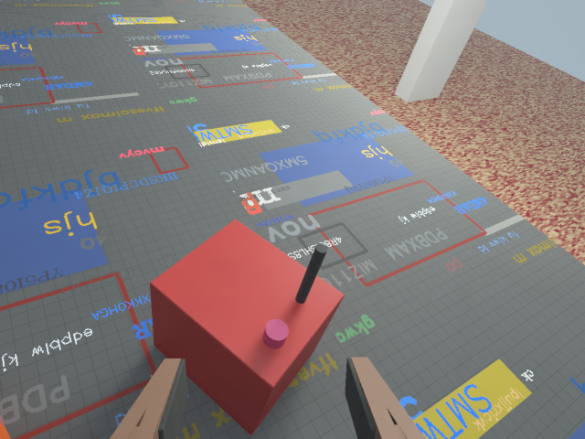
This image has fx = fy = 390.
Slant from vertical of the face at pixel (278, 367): 90 deg
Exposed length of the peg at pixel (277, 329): 0.9 centimetres
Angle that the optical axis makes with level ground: 43 deg
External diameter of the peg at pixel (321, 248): 0.6 centimetres
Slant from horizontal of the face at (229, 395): 90 deg
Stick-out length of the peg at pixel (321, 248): 4.6 centimetres
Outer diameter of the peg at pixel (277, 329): 1.2 centimetres
